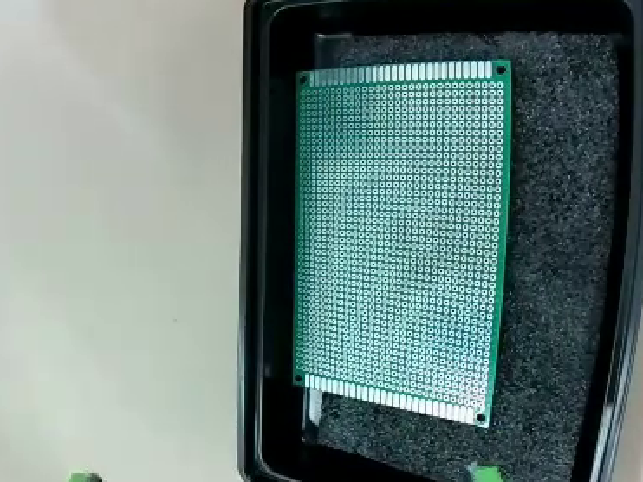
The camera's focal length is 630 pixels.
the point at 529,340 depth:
194 millimeters.
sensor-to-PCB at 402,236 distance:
214 millimeters.
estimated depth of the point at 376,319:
221 millimeters.
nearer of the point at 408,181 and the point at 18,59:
The point at 408,181.
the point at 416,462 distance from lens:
217 millimeters.
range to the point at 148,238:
282 millimeters.
